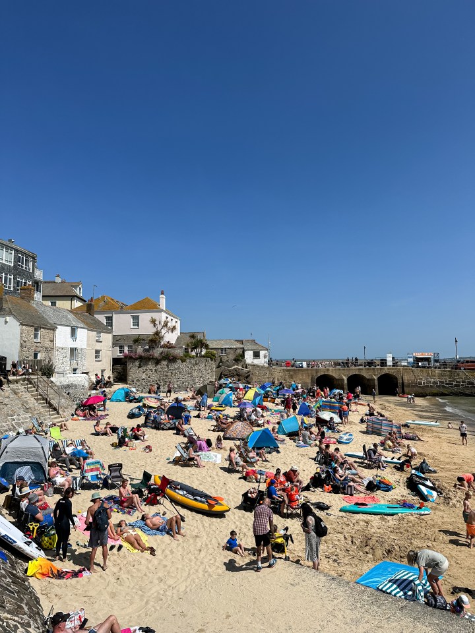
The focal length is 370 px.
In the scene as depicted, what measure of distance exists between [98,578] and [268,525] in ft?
9.86

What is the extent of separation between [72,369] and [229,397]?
11.2 meters

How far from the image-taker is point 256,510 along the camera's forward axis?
6984mm

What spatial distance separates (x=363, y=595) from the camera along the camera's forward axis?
5.91 meters

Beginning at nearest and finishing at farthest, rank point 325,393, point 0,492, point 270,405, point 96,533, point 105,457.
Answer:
point 96,533, point 0,492, point 105,457, point 270,405, point 325,393

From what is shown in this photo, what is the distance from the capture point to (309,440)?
17250mm

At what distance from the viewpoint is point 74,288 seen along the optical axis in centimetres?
4019

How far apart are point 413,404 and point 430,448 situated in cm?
1945

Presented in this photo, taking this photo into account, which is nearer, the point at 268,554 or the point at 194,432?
the point at 268,554

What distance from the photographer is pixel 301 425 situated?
20.6 meters

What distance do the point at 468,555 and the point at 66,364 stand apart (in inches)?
955

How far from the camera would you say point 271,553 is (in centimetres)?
691

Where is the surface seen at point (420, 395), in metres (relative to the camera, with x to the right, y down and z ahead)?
(21.01, 9.12, 42.69)

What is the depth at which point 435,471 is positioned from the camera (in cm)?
1421

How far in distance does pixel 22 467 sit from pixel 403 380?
41757 millimetres

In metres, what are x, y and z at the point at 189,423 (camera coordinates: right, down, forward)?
(-2.54, 5.62, 19.50)

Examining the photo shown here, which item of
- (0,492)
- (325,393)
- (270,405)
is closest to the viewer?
(0,492)

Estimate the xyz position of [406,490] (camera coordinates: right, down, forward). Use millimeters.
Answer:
(5587, 5740, 12281)

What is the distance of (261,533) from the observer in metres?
6.76

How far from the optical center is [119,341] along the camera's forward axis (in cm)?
3344

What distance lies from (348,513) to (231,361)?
2855 cm

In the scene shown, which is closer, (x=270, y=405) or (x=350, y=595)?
(x=350, y=595)
